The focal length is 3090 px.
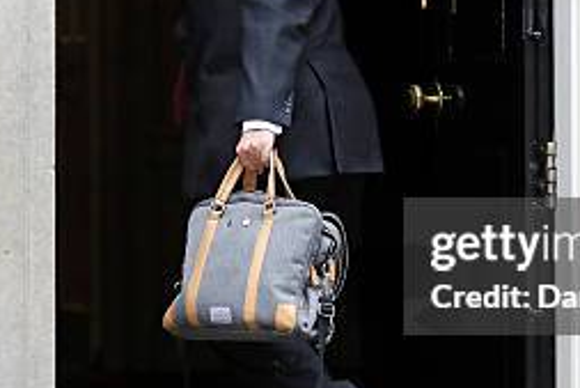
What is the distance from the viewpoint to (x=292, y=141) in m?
7.95

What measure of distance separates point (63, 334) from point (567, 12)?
5578 millimetres

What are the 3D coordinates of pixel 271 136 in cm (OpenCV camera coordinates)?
(-5, -14, 769)

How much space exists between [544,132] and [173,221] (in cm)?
491

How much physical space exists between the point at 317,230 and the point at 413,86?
1663mm

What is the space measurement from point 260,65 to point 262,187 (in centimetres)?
38

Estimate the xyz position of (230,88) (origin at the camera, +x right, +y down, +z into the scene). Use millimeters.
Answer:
(-153, -271, 7921)

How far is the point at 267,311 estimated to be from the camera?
24.3 ft

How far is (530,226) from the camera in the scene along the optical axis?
27.4 ft

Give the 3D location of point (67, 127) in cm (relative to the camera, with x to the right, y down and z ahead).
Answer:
(-96, -29, 1333)

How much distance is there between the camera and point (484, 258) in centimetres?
856

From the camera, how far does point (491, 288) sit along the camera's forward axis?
334 inches

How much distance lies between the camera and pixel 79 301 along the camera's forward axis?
43.6 feet

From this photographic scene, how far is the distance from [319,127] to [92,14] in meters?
5.36

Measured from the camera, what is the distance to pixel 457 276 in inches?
344

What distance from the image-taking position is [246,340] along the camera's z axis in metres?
7.89

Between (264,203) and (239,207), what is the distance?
0.06 m

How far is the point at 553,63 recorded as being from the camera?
8.26 metres
